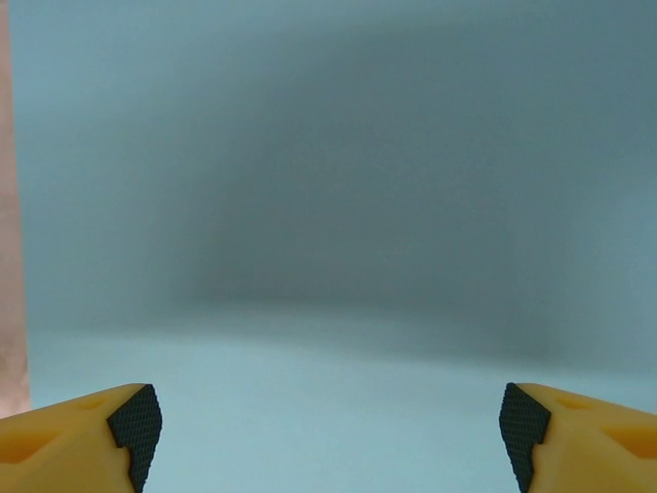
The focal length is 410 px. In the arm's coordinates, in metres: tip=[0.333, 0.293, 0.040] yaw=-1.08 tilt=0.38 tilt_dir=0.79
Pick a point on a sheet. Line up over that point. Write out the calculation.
Sheet: pixel (329, 205)
Spot straight below the gripper: (342, 357)
Error right in the picture ≈ -0.004 m
Error up in the picture ≈ 0.046 m
Picture right, in the arm's axes = (cos(yaw), sin(yaw)) = (cos(-1.08), sin(-1.08)) = (0.471, -0.882)
Picture up, in the arm's axes = (-sin(yaw), cos(yaw)) = (0.882, 0.471)
Move = error right × picture right + error up × picture up = -0.004 × (0.471, -0.882) + 0.046 × (0.882, 0.471) = (0.039, 0.025) m
New position = tip + move = (0.333, 0.293) + (0.039, 0.025) = (0.372, 0.318) m
Distance to move = √(0.039² + 0.025²) = 0.046 m
Lined up before the move (within 0.02 m)? 0.046 ≥ 0.02, so no
